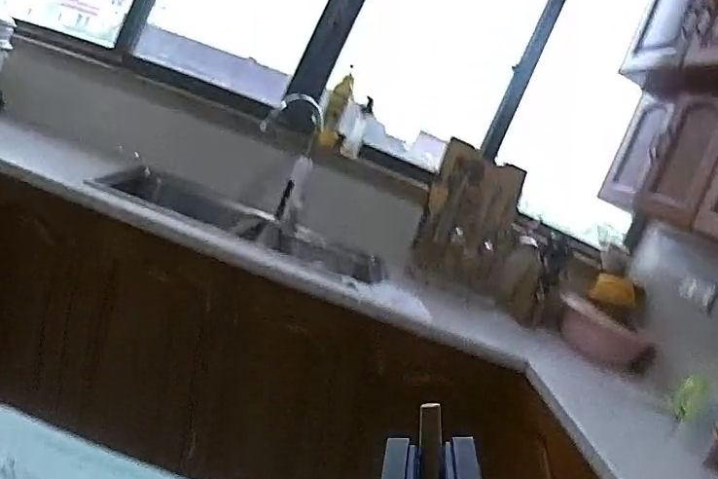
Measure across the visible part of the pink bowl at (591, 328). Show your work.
Actual size ≈ 27.2 cm
Edges: (562, 314), (636, 359)
Size in the image = √((636 - 562)² + (359 - 314)²) = 87 px
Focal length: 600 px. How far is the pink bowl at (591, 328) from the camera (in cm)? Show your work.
Depth = focal length · actual size / size in the image = 600 · 27.2 / 87 = 187.6 cm
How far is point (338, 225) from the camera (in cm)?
183.5
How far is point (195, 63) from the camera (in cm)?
176.4
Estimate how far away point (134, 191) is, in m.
1.432
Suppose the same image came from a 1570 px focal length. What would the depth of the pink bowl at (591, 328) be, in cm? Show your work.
Depth = focal length · actual size / size in the image = 1570 · 27.2 / 87 = 490.9 cm
